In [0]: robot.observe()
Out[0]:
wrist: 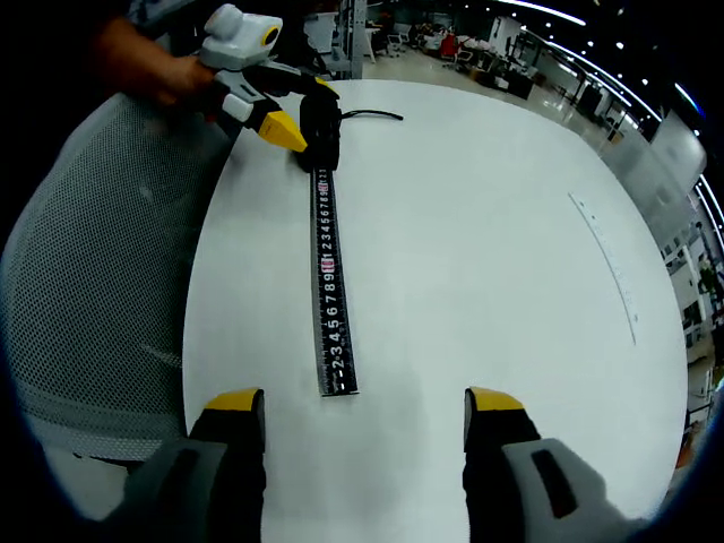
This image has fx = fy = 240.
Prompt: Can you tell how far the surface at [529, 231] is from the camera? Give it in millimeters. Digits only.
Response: 250

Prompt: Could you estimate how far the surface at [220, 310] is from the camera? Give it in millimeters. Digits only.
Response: 184

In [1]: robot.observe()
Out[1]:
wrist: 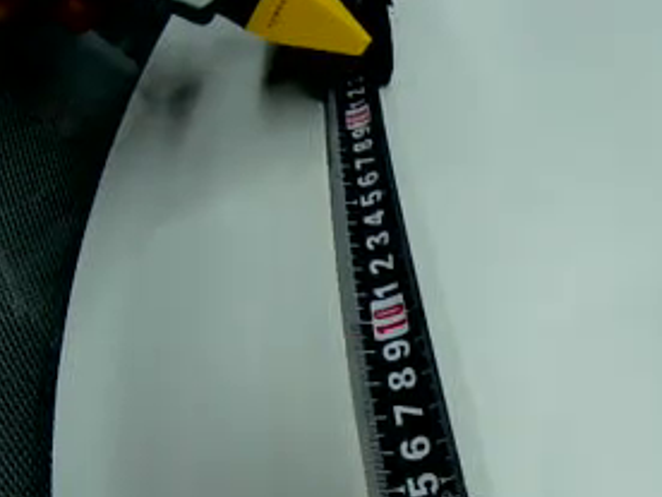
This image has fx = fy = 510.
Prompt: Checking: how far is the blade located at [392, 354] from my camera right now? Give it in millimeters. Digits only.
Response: 137

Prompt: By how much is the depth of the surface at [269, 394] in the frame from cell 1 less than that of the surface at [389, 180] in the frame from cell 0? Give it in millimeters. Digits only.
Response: 105

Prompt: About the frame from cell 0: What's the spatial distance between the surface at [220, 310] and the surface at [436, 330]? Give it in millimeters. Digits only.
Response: 189

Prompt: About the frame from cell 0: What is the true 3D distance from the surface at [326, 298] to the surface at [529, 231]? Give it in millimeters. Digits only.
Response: 260

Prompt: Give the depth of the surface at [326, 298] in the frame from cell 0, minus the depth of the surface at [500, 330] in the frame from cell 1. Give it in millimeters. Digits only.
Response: 29

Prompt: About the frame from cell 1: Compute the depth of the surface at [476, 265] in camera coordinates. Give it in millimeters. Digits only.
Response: 169

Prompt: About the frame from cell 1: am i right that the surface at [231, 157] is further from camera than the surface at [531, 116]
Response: yes

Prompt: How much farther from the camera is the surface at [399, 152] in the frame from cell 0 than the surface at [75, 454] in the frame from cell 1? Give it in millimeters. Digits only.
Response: 125

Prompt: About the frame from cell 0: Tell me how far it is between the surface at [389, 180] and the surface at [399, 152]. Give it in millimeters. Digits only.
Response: 69

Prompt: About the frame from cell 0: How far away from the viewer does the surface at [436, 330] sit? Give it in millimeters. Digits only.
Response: 189

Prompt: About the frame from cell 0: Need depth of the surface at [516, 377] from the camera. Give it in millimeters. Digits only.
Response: 171

